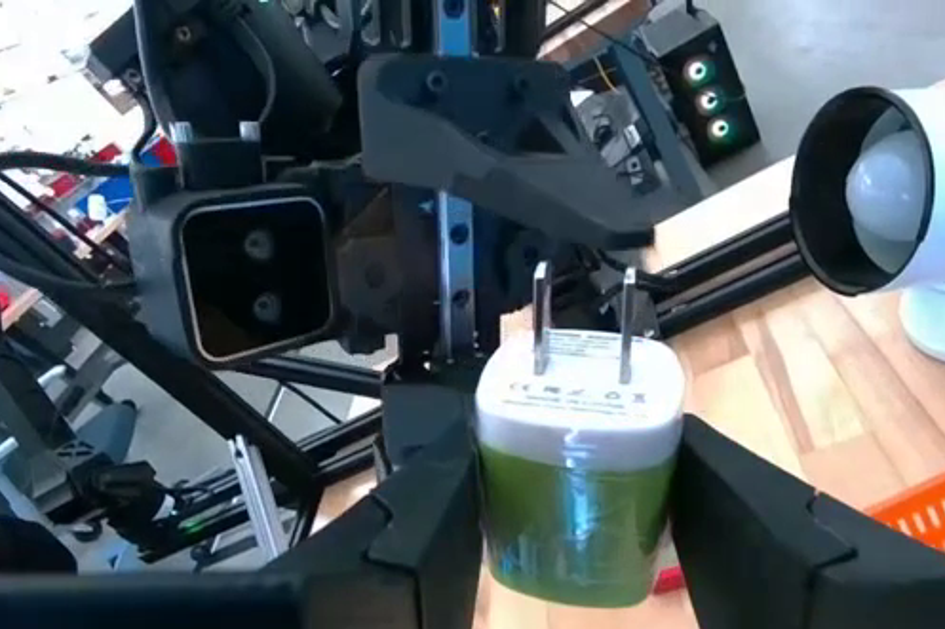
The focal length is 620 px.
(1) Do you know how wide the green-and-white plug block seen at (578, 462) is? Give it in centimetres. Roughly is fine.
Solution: 3
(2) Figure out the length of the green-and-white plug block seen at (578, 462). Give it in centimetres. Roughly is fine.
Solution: 4
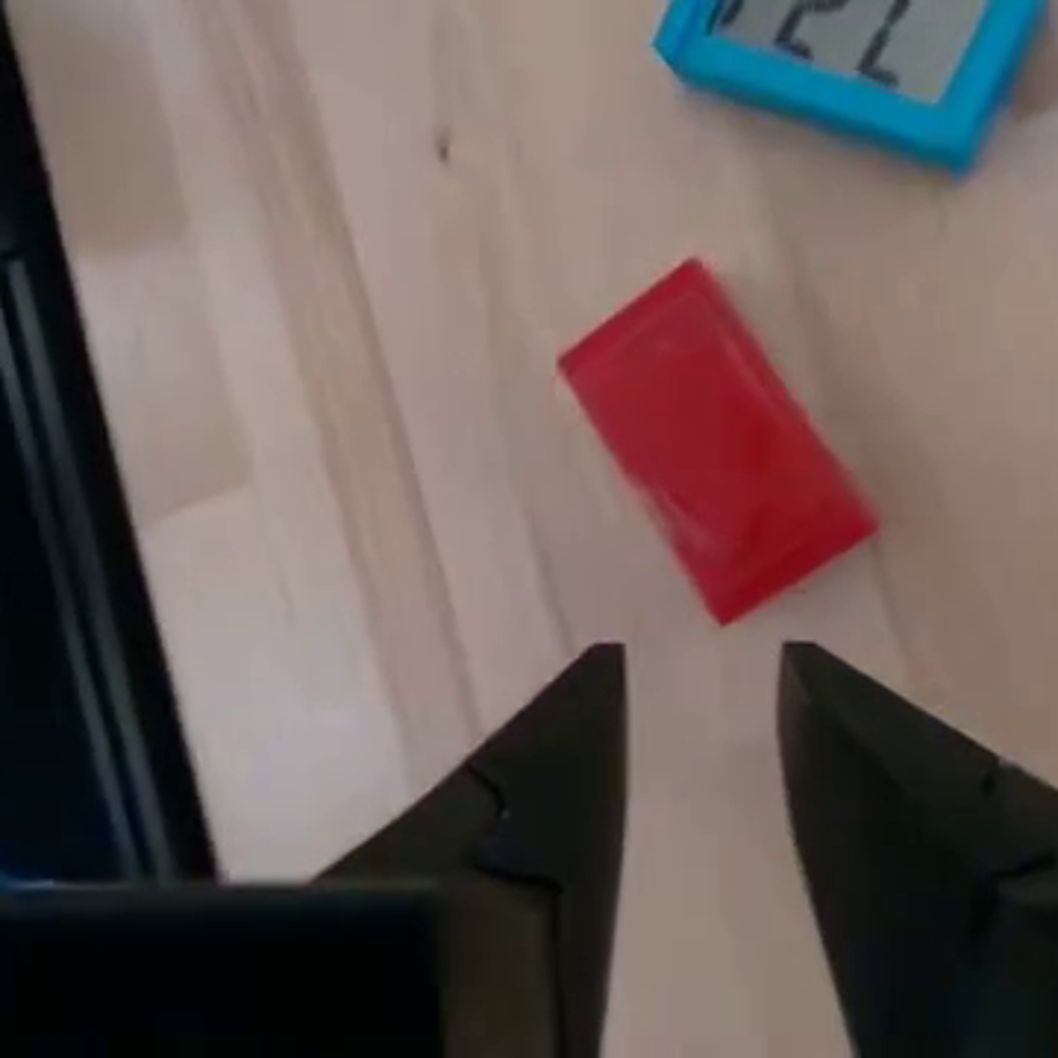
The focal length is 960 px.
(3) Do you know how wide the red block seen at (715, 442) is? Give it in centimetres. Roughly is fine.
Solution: 3
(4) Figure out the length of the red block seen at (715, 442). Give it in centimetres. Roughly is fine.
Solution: 6
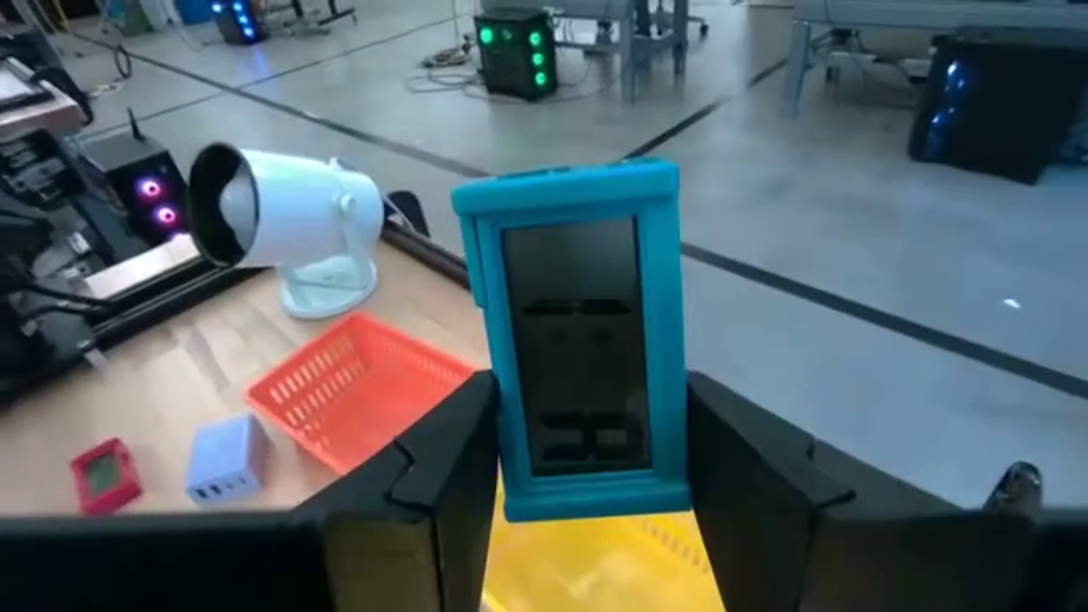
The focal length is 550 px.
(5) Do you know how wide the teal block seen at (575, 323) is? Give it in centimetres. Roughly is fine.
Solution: 3
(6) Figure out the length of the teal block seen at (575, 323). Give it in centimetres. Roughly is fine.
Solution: 6
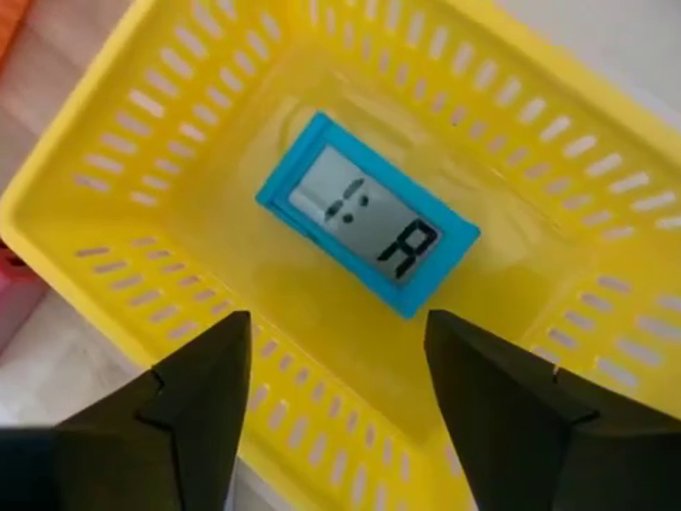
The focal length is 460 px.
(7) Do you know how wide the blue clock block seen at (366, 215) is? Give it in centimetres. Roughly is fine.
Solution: 3
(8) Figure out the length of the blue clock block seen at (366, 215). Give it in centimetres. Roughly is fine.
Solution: 6
